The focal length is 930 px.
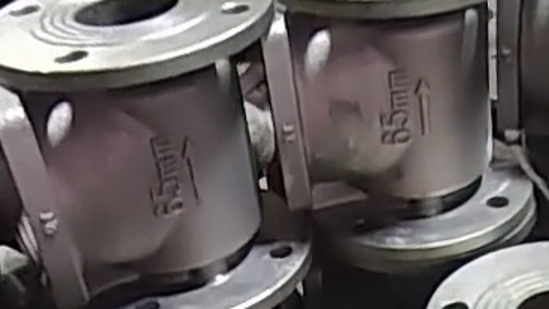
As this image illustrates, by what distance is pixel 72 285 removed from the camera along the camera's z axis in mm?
569

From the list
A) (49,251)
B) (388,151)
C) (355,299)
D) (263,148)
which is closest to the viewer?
(49,251)

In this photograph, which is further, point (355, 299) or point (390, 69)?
point (355, 299)

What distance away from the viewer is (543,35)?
0.717 m

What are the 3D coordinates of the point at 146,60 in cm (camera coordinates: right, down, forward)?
(-6.6, -4.9, 50.5)

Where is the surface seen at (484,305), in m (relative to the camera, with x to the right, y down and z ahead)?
(0.136, 0.098, 0.587)

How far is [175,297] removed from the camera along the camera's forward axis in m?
0.611

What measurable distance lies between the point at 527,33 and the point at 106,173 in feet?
1.125

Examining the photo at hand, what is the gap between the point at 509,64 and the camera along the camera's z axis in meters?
0.724

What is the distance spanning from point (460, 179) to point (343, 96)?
112mm

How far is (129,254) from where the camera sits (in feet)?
1.961

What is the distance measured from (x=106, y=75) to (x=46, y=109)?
0.170ft

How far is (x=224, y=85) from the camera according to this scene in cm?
56.9

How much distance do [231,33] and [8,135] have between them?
0.131 m

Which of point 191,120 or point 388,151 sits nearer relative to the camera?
point 191,120

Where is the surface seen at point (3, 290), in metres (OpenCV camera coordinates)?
(-0.183, 0.093, 0.654)

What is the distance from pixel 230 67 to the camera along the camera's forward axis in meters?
0.556

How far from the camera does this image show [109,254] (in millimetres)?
591

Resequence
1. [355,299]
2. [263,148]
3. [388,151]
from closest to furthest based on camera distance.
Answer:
1. [388,151]
2. [355,299]
3. [263,148]

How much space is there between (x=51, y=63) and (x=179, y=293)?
17.5 cm

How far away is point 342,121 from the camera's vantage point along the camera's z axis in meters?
0.599

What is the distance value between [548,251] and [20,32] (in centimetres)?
36.8

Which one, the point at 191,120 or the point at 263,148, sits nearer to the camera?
the point at 191,120
